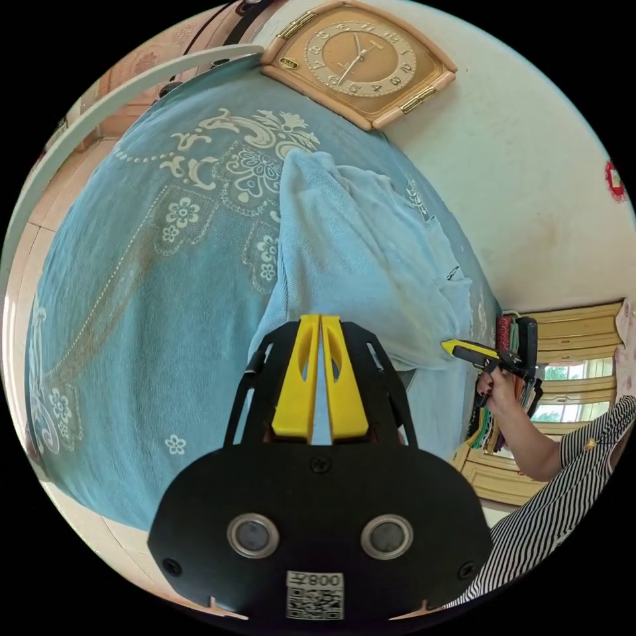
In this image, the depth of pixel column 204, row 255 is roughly 0.139 meters.
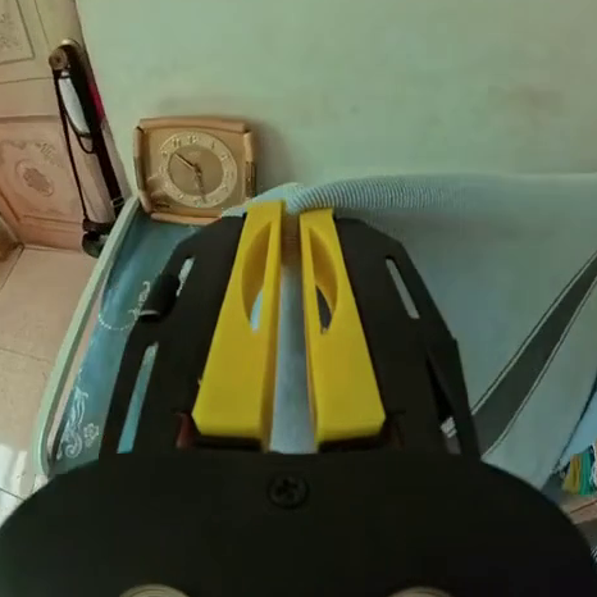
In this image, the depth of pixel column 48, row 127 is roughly 1.064 meters.
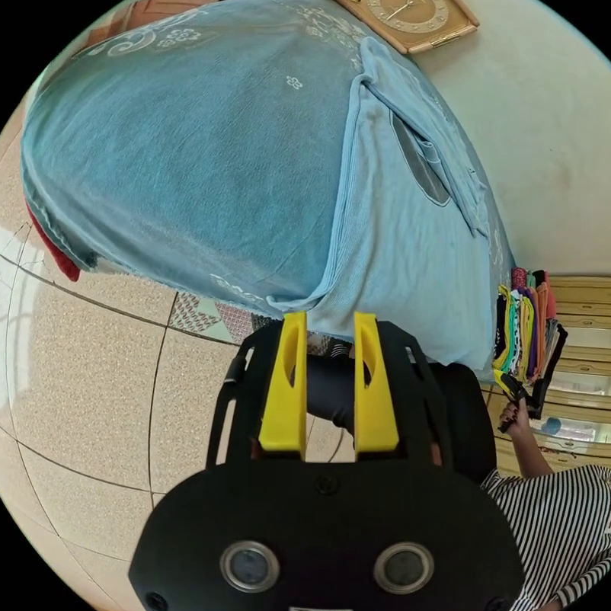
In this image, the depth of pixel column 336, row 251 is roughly 0.166 meters.
